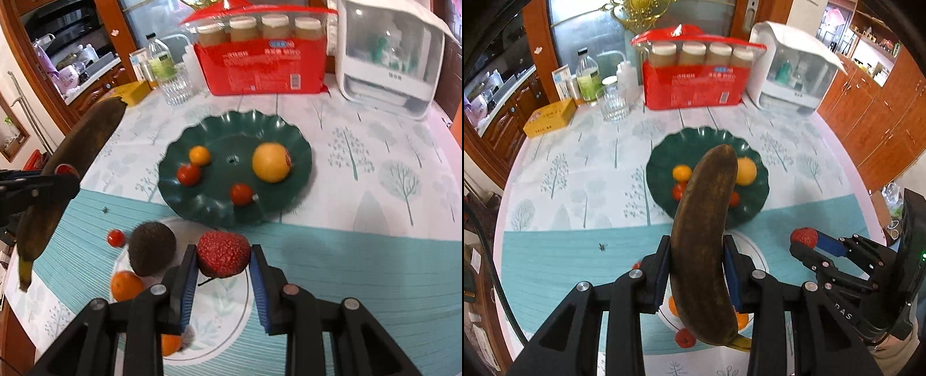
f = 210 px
Is the bumpy red fruit at x=223, y=256 nearer the camera than the green plate at x=189, y=207, or is it the reverse?
Answer:
The bumpy red fruit is nearer.
Roughly how much farther back than the table at x=375, y=251 is the surface at x=129, y=58, in centimeters?
Answer:
Depth difference is 38.9 centimetres.
what is distance of the surface at x=121, y=289 to the camera
(in centimeters)
Answer:
Looks like 20.1 centimetres.
So how far away from us is the surface at x=154, y=138 in this picture, in centimeters?
Answer:
42.6 centimetres, roughly.
Which is closer: the surface at x=130, y=249, the surface at x=166, y=301?
Answer:
The surface at x=166, y=301, it seems.
How far from the table at x=375, y=251 is the green plate at x=189, y=207, in centimeters?
Answer:
Around 25.8 centimetres.
The surface at x=236, y=210 vs the surface at x=246, y=119: is the first one farther from the camera? Write 1 for yes and 0 for no.
Answer:
0
I need the actual distance from the bumpy red fruit at x=223, y=256 to the surface at x=166, y=301, not the on-screen one. (in centimeters)
Answer:
Roughly 4.0 centimetres in a straight line.
